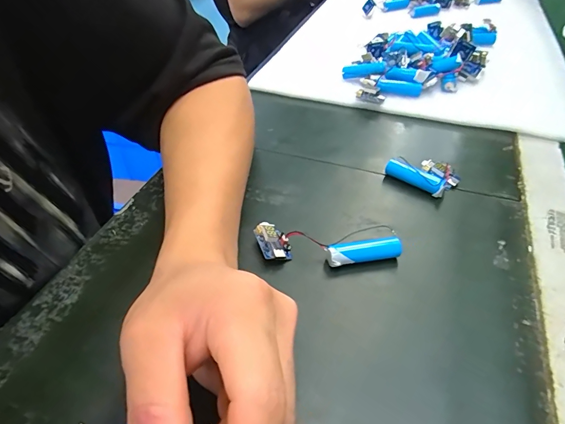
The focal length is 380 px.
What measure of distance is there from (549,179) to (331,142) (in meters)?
0.197

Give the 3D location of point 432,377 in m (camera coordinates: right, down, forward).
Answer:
(0.083, 0.091, 0.209)

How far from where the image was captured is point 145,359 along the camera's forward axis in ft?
0.454

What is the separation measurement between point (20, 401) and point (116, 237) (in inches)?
4.62

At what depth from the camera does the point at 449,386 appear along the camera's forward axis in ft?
0.673

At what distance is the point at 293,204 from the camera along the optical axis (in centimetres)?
30.8

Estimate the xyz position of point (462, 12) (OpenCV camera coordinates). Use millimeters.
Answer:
(319, -354, 675)

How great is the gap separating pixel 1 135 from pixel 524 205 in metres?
0.378

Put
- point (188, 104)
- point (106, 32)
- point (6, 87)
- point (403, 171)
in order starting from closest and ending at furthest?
1. point (6, 87)
2. point (106, 32)
3. point (188, 104)
4. point (403, 171)

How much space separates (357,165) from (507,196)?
0.411 ft

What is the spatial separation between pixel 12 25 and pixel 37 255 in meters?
0.162

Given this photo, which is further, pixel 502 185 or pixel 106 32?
pixel 502 185

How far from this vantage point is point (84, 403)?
0.652 ft

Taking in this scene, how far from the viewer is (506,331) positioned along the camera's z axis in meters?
0.226

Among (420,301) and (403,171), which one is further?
(403,171)

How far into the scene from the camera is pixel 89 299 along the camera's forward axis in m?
0.244

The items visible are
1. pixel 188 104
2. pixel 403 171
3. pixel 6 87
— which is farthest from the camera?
pixel 403 171

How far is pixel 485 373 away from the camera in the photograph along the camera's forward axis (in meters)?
0.210

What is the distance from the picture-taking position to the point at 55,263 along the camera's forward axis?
0.304 m

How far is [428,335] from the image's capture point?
228mm

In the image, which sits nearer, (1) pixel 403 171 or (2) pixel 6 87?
(2) pixel 6 87

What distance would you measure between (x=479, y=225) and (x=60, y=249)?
32.9 centimetres

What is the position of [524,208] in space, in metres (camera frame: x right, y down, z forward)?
(0.192, -0.003, 0.301)
